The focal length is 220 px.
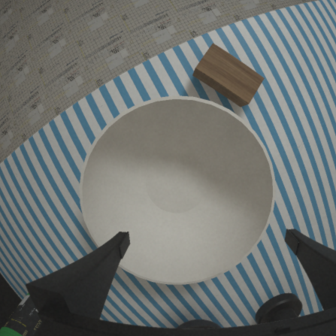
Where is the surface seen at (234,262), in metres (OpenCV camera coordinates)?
(0.068, 0.100, 0.206)

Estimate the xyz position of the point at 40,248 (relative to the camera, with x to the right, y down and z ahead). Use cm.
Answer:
(-20.5, 12.7, 29.0)

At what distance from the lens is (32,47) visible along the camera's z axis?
1013 mm

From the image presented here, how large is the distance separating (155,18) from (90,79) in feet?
1.578

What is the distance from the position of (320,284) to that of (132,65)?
115.2 cm

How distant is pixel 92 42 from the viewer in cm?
101.3

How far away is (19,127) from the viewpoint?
109.0 cm

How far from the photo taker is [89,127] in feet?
0.854

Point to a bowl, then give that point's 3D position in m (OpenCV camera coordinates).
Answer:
(178,189), at (0.013, 0.026, 0.267)

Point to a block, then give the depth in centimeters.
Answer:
(228,76), 21.8 centimeters

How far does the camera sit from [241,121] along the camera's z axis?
0.597 ft

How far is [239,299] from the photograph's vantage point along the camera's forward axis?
0.300m

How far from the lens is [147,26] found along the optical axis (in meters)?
0.997

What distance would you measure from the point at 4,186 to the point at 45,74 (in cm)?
104.9

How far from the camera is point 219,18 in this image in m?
0.980

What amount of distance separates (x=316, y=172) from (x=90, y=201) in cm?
30.0

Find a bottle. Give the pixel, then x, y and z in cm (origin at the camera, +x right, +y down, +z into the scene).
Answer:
(20, 324), at (-23.2, 23.6, 22.1)
